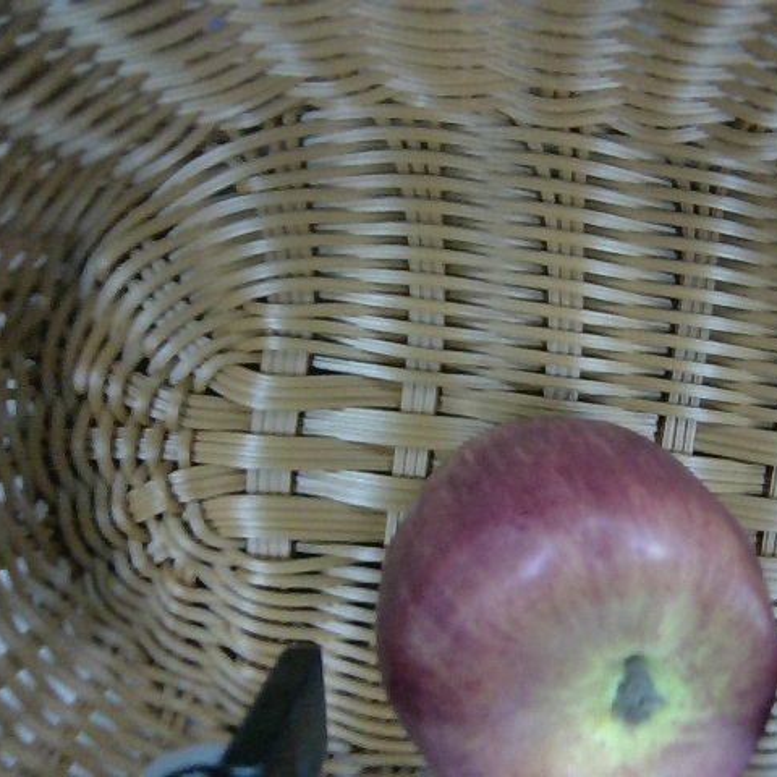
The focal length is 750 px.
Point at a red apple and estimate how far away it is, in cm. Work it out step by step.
Location: (577, 624)
Edges: (381, 597), (768, 597)
Size in the image = 768 - 381 = 387 px
Physical size ≈ 6.9 cm
Depth = focal length · physical size / size in the image = 750 · 6.9 / 387 = 13.4 cm
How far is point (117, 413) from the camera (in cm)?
17.9
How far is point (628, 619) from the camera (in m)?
0.123
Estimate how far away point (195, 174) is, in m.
0.173
